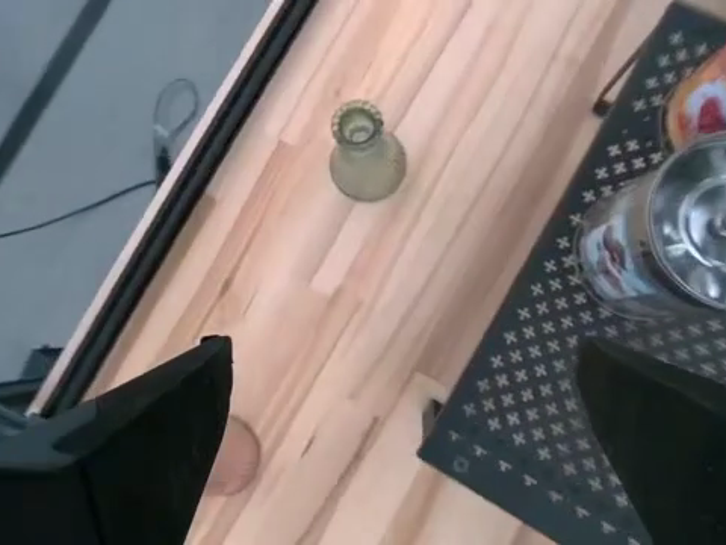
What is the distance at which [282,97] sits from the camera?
18.33 inches

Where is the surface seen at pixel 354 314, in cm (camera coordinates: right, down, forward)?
(-0.7, 3.7, 43.4)

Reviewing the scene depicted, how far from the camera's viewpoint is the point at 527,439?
10.93 inches

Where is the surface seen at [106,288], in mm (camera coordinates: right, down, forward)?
(-233, 14, 444)

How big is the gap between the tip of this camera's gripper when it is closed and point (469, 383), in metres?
0.187

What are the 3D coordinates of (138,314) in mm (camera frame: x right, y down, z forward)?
(-209, 39, 454)

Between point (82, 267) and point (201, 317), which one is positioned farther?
point (82, 267)

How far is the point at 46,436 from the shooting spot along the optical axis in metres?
0.062

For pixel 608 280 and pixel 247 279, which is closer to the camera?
pixel 608 280

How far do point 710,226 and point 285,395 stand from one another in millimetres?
339

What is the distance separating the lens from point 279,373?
435 mm

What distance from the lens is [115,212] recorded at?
139.0 cm

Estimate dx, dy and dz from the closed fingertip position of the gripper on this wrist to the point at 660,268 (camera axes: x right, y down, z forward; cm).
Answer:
(11.4, -2.2, 9.4)

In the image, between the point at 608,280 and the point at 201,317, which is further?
the point at 201,317

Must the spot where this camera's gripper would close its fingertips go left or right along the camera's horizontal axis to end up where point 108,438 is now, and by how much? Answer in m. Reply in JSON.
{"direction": "left", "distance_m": 0.043}

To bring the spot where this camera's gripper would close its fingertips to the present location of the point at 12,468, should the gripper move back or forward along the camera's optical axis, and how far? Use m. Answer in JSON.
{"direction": "back", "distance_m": 0.060}

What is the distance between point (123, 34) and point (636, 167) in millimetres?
1593

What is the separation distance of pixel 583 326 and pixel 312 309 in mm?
233

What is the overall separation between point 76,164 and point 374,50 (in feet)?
4.195

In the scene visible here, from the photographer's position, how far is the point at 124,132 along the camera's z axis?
55.70 inches

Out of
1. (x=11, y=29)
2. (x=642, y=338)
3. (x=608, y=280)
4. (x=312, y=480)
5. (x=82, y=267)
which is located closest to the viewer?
(x=608, y=280)

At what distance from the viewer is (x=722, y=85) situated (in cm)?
22.9

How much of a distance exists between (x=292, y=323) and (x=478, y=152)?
227mm

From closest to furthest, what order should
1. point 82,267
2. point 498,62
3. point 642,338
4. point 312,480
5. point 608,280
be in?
point 608,280 → point 642,338 → point 312,480 → point 498,62 → point 82,267

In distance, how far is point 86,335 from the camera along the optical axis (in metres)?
0.441

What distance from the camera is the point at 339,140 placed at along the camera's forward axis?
1.187 ft

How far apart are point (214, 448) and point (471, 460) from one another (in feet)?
0.716
